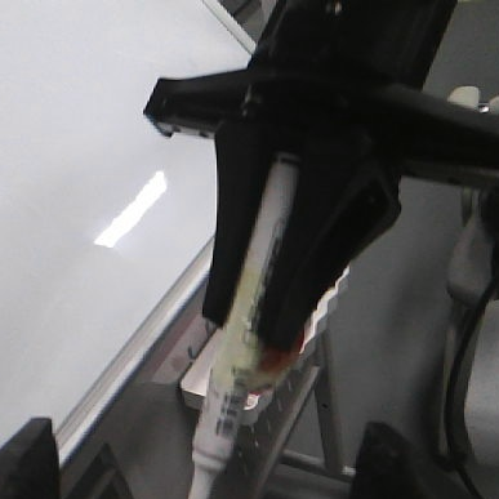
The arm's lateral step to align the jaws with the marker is 0.01m right.
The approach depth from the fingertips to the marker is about 0.08m.
